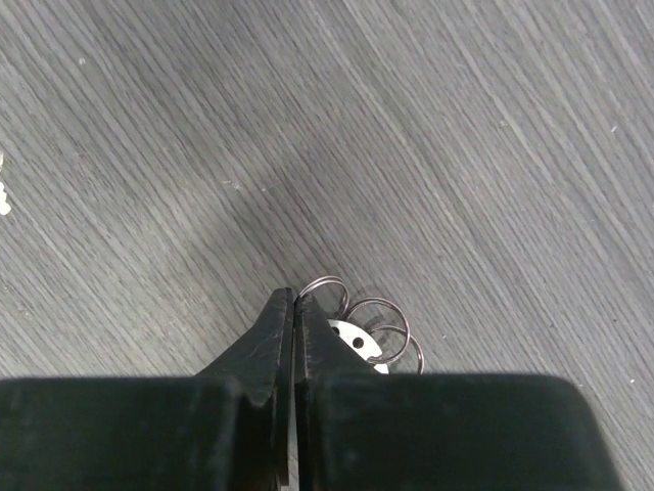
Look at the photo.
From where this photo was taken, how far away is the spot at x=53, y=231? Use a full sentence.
The spot at x=53, y=231 sits 0.143 m from the camera.
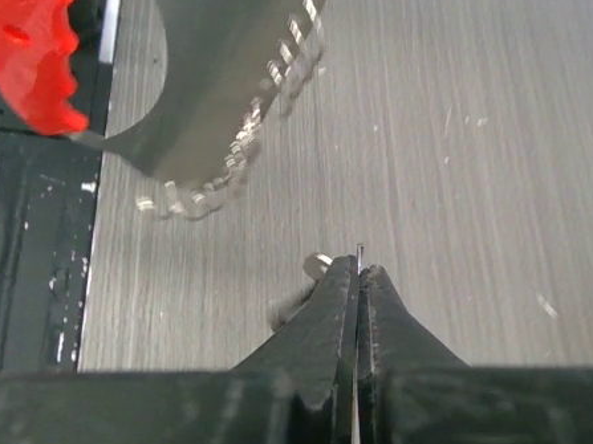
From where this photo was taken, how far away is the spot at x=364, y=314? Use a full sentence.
The spot at x=364, y=314 sits 0.104 m from the camera.
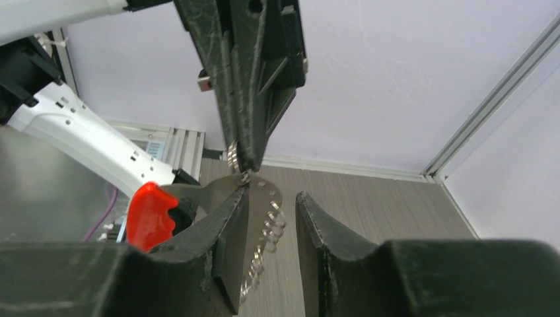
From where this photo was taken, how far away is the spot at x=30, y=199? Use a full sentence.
The spot at x=30, y=199 sits 0.512 m from the camera.
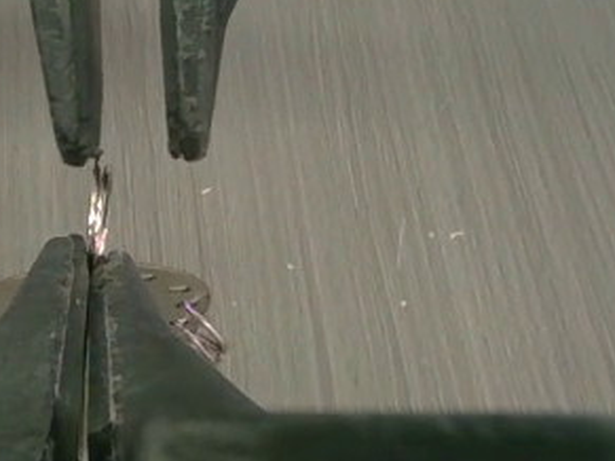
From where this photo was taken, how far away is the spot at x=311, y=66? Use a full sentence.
The spot at x=311, y=66 sits 0.651 m from the camera.
